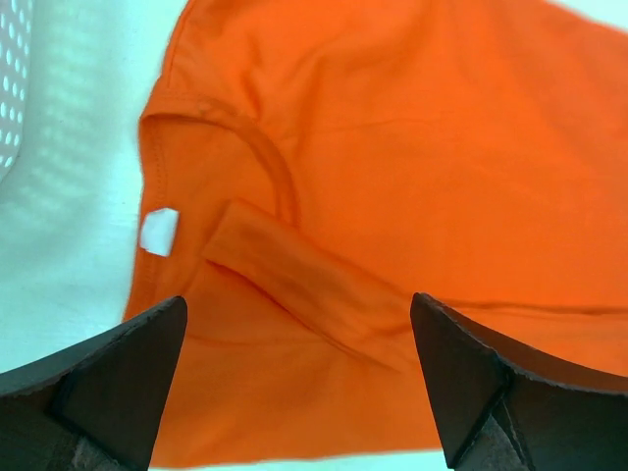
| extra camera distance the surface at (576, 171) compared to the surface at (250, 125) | 7 centimeters |
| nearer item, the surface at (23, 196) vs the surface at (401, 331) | the surface at (23, 196) |
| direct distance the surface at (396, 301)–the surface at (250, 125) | 14 centimeters |
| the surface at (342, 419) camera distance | 24 centimeters |
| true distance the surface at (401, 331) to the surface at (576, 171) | 19 centimeters |
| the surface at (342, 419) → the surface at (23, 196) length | 22 centimeters |
